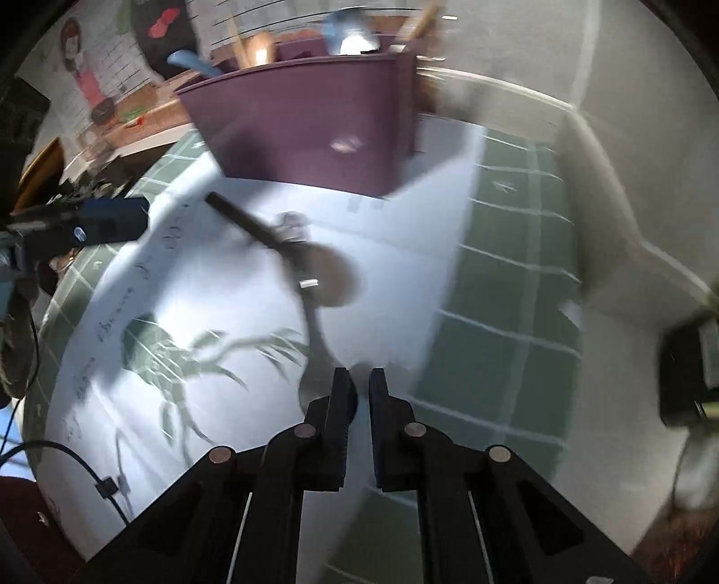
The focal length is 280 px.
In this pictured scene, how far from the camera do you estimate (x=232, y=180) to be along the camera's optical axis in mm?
219

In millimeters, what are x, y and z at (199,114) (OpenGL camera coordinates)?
(-126, 151, -153)

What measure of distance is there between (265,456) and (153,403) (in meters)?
0.129

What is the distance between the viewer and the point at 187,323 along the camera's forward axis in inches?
6.14

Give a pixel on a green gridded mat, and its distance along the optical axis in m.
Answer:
[507, 277], 0.143 m

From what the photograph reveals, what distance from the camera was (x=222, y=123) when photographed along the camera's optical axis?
0.158 metres

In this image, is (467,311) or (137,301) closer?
(467,311)

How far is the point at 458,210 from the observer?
0.567ft

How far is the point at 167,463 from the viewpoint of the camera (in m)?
0.115

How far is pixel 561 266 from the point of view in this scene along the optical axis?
0.136m

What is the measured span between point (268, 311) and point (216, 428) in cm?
7.3

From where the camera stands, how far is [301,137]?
0.155 m

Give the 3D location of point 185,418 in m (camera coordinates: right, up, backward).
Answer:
(-0.100, -0.066, -0.128)

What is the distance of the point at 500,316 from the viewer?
0.133m

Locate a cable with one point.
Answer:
(107, 487)

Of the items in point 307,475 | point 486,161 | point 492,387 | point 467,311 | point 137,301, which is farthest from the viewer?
point 486,161

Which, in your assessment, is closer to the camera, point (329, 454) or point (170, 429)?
point (329, 454)

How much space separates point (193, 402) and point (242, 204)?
15.3cm

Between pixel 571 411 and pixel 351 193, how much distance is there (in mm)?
196
